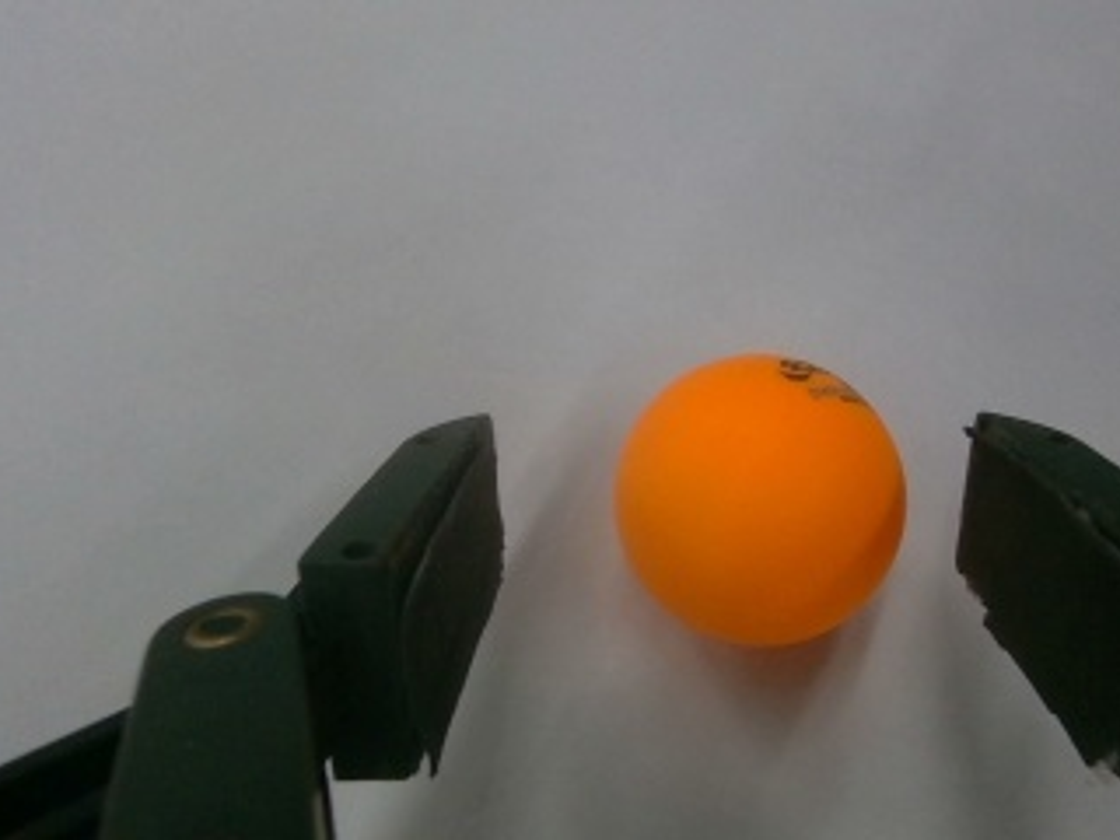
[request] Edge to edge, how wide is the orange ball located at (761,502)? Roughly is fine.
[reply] About 4 centimeters.
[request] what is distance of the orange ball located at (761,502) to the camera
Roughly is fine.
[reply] About 9 centimeters.
